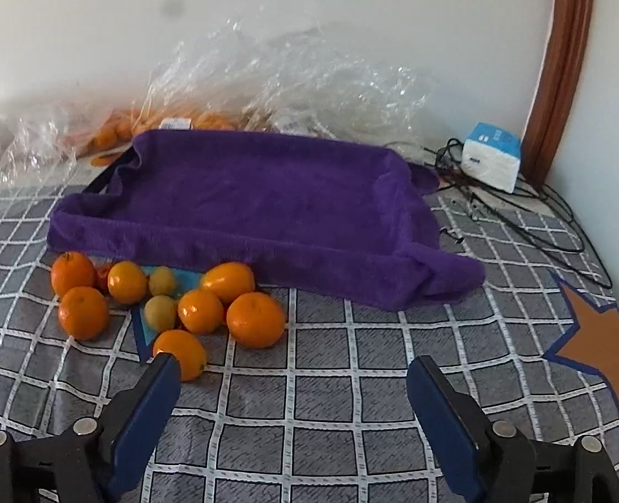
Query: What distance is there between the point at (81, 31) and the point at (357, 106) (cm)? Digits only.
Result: 51.0
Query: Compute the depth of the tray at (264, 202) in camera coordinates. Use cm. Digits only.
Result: 34.9
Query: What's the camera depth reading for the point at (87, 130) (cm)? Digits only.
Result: 38.9
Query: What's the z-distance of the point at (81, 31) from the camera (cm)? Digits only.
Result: 40.5
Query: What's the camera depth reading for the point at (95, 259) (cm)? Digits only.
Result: 27.2
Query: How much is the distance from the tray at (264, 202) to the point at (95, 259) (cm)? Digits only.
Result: 18.1
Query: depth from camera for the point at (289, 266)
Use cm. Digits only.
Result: 26.0
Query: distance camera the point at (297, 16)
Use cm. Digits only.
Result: 43.8
